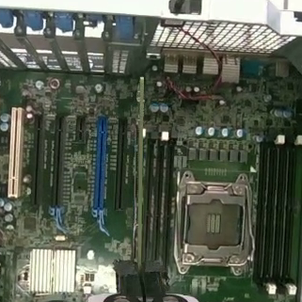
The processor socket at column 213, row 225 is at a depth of 14.7 inches.
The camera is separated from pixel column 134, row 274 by 5.5 inches.
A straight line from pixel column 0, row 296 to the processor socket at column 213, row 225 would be 8.7 inches long.
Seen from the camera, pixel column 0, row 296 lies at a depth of 13.8 inches.
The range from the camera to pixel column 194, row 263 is 14.6 inches.
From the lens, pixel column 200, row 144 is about 14.8 inches away.
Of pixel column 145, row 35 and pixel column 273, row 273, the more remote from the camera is pixel column 273, row 273.
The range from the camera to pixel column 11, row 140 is 13.3 inches.
